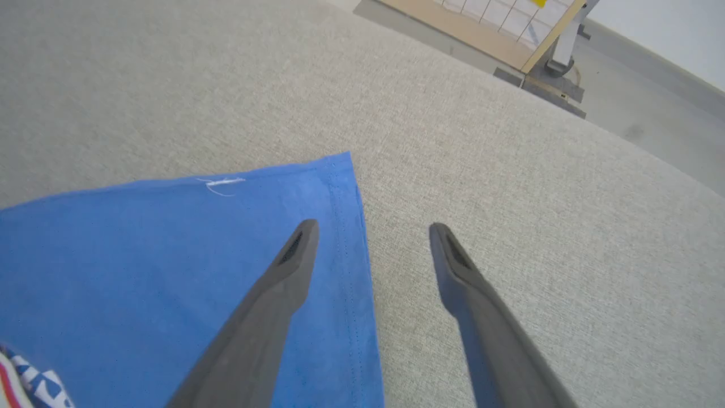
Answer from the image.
[INFO] depth at the surface at 585,158: 23 cm
[INFO] the surface at 297,81 camera depth: 22 cm
[INFO] the surface at 621,284 depth (from camera): 20 cm
[INFO] the surface at 666,390 depth: 18 cm
[INFO] depth of the surface at 411,238: 19 cm
[INFO] the surface at 165,92 camera distance: 21 cm
[INFO] viewer distance to the surface at 361,305: 18 cm
